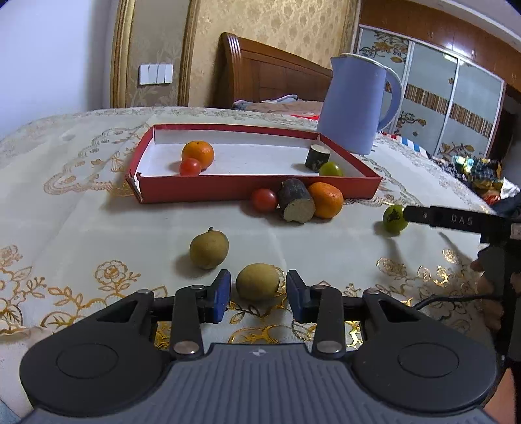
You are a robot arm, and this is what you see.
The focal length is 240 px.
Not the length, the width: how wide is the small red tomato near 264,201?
Around 0.025 meters across.
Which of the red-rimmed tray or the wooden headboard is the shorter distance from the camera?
The red-rimmed tray is closer.
